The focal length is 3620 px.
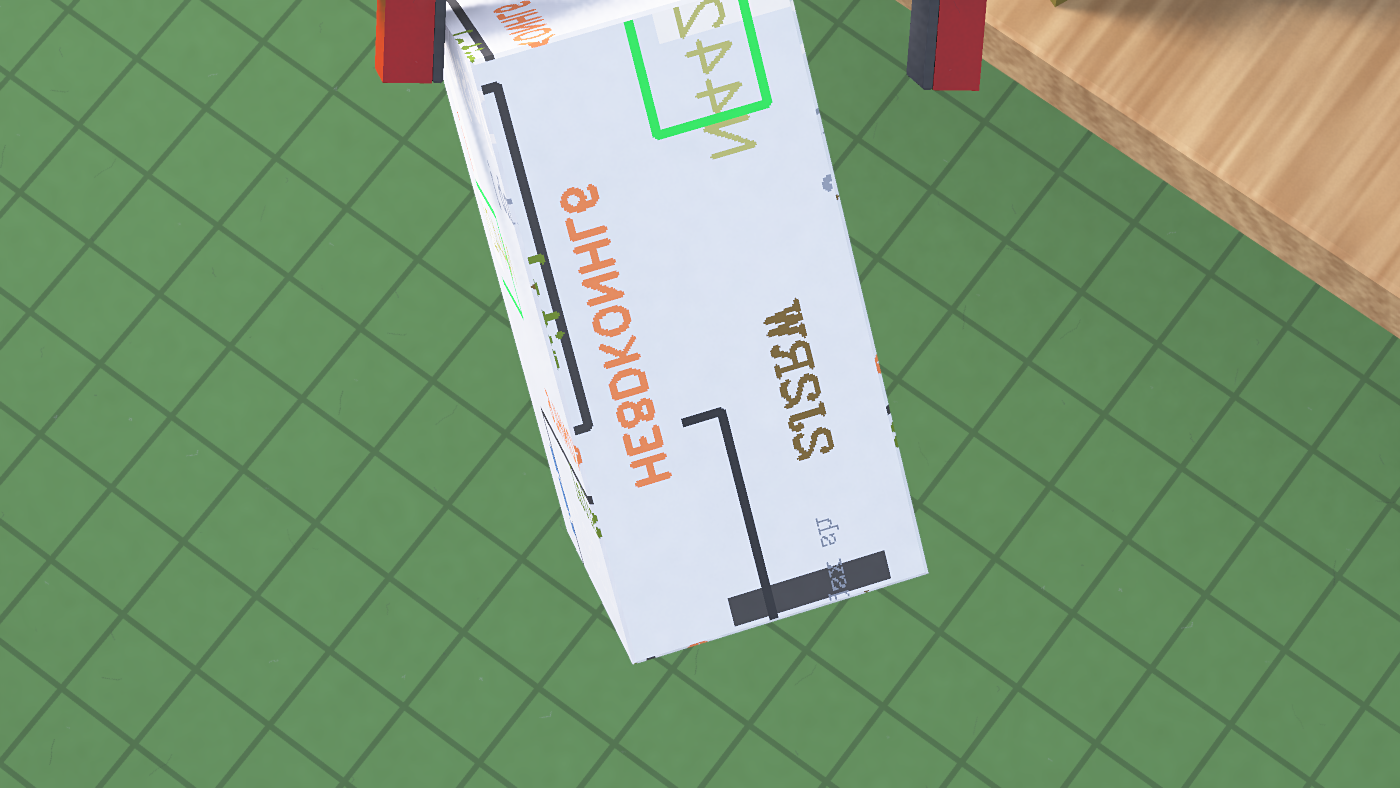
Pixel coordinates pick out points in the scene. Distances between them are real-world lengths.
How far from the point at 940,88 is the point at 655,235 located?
0.075m

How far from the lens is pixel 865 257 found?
6.201 ft

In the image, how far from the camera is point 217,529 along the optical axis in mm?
1848

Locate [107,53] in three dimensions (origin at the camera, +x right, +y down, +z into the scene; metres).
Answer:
(-0.317, -0.182, 1.936)

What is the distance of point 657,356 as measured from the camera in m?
0.696

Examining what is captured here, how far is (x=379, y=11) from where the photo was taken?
2.320 feet

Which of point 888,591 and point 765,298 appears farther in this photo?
point 888,591

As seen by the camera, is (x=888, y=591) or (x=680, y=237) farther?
(x=888, y=591)

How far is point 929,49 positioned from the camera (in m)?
0.723

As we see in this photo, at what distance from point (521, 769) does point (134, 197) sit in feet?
1.222

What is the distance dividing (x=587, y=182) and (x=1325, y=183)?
17.01 inches

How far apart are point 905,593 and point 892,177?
22.7 cm

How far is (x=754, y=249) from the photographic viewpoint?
69.3 cm

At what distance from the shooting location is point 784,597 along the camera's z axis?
2.351 feet

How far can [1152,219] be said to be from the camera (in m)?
1.894

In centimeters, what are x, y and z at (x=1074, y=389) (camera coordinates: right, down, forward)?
(19.3, -0.2, 186.5)

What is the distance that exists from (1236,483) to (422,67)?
1.194 metres

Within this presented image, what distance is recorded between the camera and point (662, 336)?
2.279ft

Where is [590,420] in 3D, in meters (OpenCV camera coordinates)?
(-0.021, 0.005, 0.697)

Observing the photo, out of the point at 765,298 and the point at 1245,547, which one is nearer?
the point at 765,298

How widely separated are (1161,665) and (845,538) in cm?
112.5
